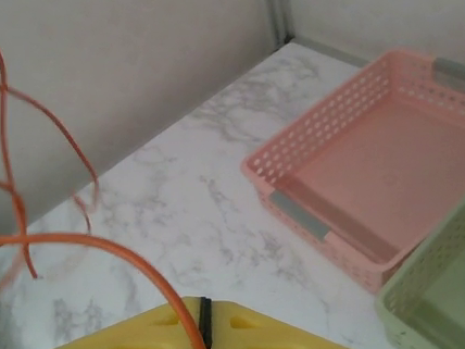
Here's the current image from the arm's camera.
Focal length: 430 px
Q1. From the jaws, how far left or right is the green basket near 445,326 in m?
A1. right 0.228

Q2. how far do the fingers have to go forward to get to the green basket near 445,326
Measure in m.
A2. 0.225

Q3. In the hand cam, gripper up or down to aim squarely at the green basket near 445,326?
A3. down

